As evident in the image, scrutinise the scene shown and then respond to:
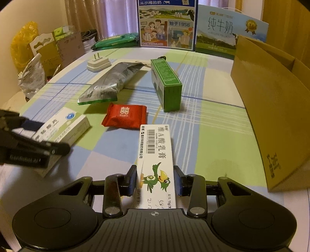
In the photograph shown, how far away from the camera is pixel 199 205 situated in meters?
0.06

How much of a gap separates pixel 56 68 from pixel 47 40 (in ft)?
1.65

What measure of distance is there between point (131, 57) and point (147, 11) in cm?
20.6

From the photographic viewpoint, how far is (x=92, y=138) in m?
0.21

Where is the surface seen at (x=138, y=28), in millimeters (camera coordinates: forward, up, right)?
(458, 414, -64)

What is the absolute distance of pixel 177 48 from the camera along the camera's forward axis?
491mm

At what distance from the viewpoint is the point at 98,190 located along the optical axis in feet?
0.27

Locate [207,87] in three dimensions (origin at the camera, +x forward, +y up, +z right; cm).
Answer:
(30.7, 10.8, 12.1)

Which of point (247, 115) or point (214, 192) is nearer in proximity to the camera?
point (214, 192)

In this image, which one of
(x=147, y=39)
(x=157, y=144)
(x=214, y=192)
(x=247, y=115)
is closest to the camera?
(x=214, y=192)

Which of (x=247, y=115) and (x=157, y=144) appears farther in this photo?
(x=247, y=115)

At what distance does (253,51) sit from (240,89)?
10.1 cm

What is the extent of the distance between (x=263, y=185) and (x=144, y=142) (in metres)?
0.17

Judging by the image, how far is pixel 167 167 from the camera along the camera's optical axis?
0.13m

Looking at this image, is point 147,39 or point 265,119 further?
point 147,39

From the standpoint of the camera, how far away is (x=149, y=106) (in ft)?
0.86

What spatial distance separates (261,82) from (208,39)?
1.160 feet

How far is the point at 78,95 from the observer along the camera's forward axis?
0.988 ft

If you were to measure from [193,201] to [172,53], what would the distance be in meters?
0.51

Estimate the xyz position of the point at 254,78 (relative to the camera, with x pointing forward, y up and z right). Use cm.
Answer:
(20.7, 10.4, 18.5)

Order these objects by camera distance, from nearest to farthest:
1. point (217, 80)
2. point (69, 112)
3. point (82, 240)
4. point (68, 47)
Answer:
point (82, 240), point (69, 112), point (217, 80), point (68, 47)

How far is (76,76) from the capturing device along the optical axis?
0.37m

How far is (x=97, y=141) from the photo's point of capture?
0.21 m
